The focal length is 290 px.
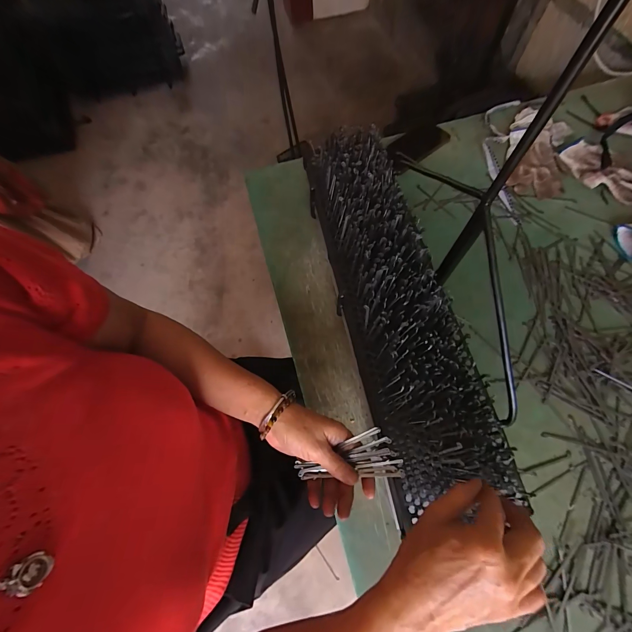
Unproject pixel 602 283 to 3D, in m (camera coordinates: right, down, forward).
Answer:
(0.503, -0.057, 0.511)

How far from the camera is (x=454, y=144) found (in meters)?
0.65

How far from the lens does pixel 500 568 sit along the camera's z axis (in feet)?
0.67

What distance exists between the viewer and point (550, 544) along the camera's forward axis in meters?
0.37

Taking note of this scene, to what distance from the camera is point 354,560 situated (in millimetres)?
370

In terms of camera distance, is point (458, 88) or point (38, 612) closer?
point (38, 612)

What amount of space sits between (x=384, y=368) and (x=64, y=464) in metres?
0.31

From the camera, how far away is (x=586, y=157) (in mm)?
606

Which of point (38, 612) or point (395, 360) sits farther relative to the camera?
point (395, 360)

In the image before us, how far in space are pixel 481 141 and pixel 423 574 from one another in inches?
31.34

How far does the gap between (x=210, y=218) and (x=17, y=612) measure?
4.692 feet

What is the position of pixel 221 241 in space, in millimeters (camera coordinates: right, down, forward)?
(-432, -341, 1329)

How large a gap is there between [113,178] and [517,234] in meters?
1.76

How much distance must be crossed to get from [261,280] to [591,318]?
103.2 cm

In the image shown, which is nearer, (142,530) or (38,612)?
(38,612)

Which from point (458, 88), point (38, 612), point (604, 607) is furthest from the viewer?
point (458, 88)

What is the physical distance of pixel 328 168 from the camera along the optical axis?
1.582 ft

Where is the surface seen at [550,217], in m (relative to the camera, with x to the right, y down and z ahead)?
(0.458, -0.193, 0.569)

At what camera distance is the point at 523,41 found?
1.05 metres

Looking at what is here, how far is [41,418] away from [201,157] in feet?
5.88

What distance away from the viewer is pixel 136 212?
4.831 feet

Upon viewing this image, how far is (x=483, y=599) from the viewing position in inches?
8.11

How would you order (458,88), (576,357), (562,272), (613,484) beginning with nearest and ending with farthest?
1. (613,484)
2. (576,357)
3. (562,272)
4. (458,88)
